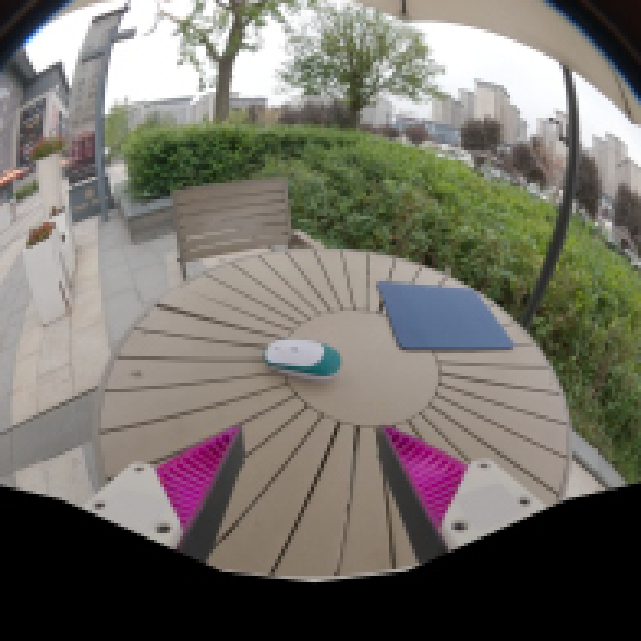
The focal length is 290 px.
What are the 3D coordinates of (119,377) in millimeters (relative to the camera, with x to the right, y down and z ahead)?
(-288, 82, 330)

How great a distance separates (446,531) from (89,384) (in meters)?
1.66

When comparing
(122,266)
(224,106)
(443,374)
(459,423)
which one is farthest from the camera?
(224,106)

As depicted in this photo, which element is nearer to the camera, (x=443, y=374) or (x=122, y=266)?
(x=443, y=374)

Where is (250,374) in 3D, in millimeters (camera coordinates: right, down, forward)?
(-94, 72, 373)

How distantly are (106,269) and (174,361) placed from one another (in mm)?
2450

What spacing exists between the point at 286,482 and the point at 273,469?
0.02 metres

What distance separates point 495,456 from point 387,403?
0.551ft

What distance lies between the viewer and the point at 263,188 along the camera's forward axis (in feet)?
3.37

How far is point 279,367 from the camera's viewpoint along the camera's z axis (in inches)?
14.67

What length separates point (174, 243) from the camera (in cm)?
246.9

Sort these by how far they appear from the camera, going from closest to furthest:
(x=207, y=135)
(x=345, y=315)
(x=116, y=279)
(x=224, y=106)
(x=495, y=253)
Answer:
1. (x=345, y=315)
2. (x=495, y=253)
3. (x=116, y=279)
4. (x=207, y=135)
5. (x=224, y=106)

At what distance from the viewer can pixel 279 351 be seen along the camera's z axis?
385mm

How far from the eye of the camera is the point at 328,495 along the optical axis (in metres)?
0.25

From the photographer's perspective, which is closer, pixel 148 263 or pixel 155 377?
pixel 155 377

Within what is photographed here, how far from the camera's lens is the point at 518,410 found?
34.1cm

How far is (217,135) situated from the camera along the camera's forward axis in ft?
8.69

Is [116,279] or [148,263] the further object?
[148,263]

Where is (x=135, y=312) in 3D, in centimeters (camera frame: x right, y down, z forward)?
(-121.5, -5.7, 160.3)

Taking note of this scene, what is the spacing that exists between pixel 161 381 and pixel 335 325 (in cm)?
28.3

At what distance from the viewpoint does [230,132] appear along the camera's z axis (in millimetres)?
2727

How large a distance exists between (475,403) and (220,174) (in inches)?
136.67

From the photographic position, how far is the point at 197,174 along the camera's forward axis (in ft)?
9.11
